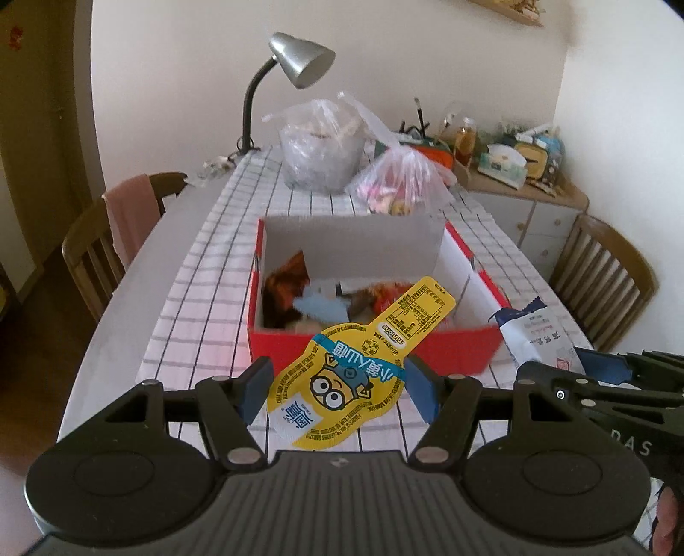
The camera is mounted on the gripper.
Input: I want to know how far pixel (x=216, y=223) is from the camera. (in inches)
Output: 23.4 inches
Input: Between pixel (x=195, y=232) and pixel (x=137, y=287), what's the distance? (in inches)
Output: 7.0 inches
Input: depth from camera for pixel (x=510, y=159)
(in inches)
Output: 34.7 inches
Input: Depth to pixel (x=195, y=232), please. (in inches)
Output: 22.5 inches
